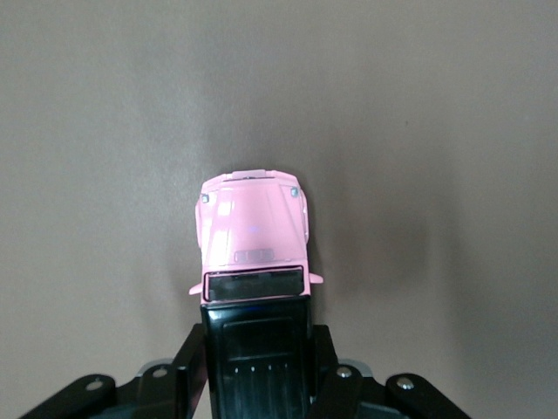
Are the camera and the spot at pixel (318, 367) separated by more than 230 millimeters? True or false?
False
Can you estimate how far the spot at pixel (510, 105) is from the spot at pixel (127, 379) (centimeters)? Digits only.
25.8
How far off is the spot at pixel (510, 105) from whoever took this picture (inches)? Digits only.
7.2
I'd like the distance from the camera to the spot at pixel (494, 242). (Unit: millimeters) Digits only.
188
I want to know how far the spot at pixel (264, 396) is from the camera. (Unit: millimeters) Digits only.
137
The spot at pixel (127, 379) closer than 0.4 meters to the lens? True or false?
True
